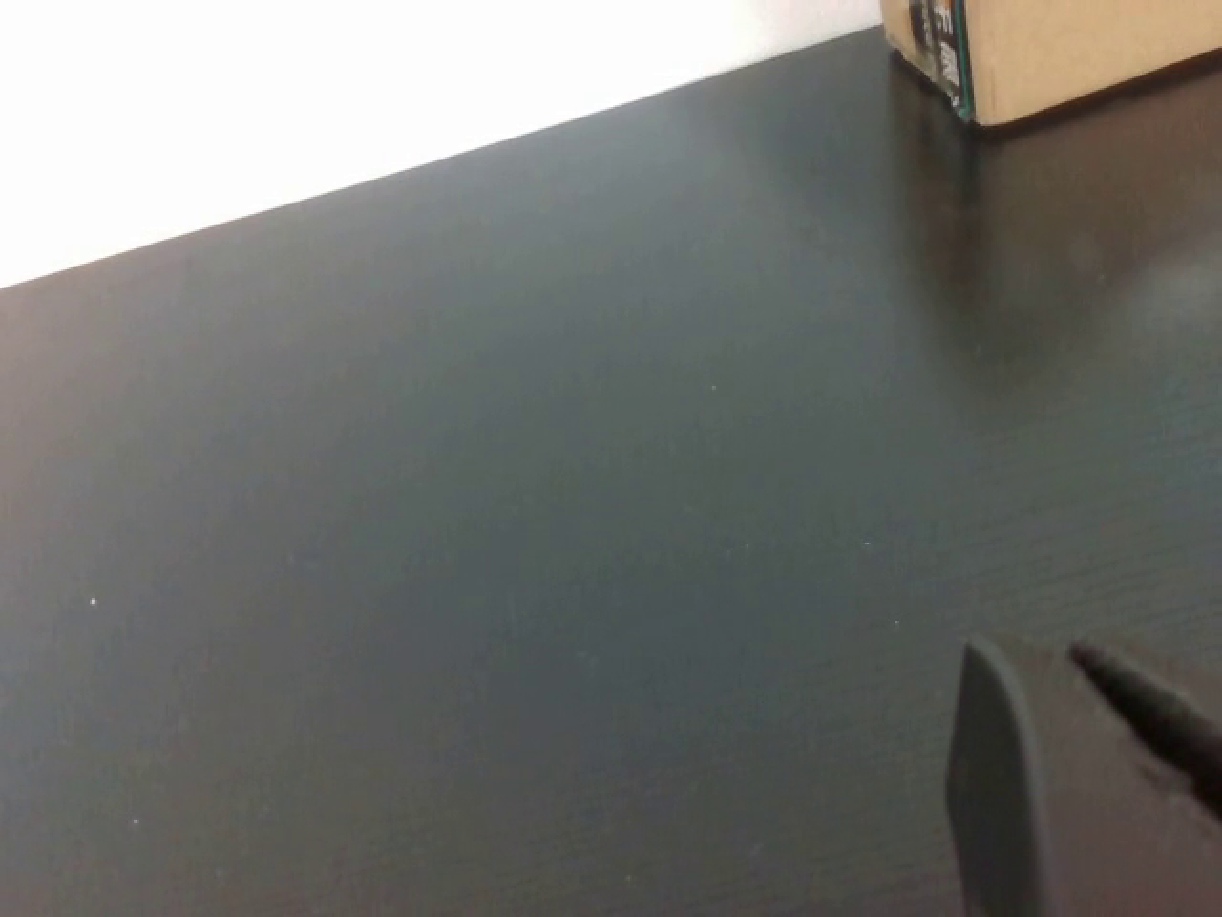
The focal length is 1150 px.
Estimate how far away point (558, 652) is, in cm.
31.9
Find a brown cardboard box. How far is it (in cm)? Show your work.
Location: (1007, 58)
Endpoints: (909, 63), (1180, 63)
Apparent span = 1180 - 909 = 271 px
Actual span: about 10.3 cm
Distance = focal length * actual span / apparent span = 1150 * 10.3 / 271 = 43.7 cm
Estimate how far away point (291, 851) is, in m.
0.30
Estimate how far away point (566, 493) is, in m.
0.36
